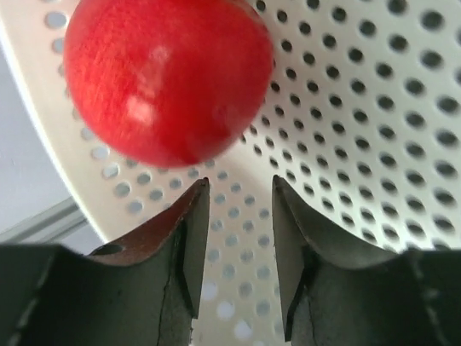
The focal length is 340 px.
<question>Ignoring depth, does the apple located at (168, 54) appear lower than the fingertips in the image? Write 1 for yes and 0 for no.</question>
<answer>0.</answer>
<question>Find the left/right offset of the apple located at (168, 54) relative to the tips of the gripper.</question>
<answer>Something like 24 millimetres left.</answer>
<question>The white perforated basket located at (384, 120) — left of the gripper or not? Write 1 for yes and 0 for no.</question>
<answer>0</answer>
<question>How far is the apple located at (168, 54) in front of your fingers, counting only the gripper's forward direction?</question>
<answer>Something like 13 millimetres.</answer>
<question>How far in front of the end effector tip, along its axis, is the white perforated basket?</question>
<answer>It's 6 millimetres.</answer>
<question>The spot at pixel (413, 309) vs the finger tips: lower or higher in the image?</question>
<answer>The spot at pixel (413, 309) is lower in the image.</answer>
